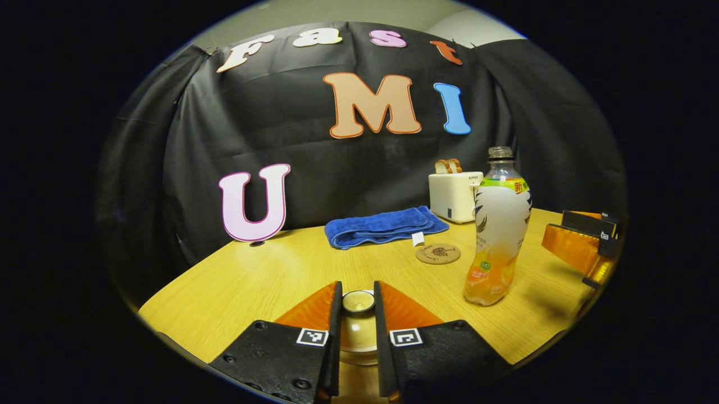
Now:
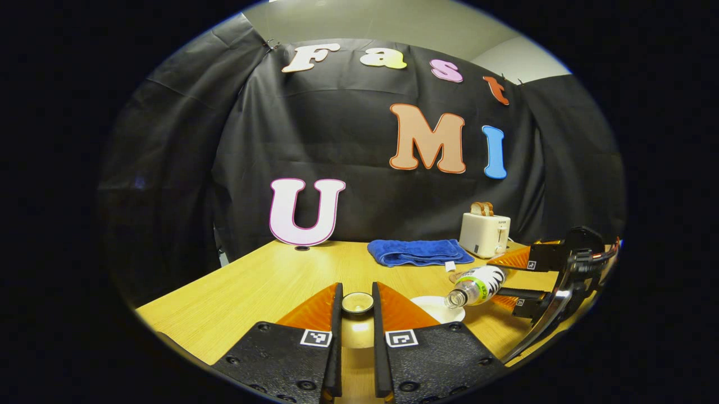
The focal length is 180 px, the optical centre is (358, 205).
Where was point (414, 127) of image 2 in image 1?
[353, 93]
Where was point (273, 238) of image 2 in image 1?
[230, 238]
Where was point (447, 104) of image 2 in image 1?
[390, 67]
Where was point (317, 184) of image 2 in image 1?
[261, 173]
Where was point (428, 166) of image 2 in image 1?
[376, 130]
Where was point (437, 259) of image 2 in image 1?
[401, 232]
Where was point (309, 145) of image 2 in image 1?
[248, 134]
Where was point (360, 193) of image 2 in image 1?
[308, 172]
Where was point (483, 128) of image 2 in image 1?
[435, 85]
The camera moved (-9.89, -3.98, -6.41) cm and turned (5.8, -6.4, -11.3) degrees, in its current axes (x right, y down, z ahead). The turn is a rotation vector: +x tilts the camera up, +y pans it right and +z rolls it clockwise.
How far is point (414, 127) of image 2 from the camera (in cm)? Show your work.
Match in image 1: (353, 93)
Lens distortion: too large to triangulate
Estimated depth ≈ 66.2 cm
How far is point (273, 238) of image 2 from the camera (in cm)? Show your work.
Match in image 1: (230, 238)
Lens distortion: too large to triangulate
Estimated depth ≈ 67.2 cm
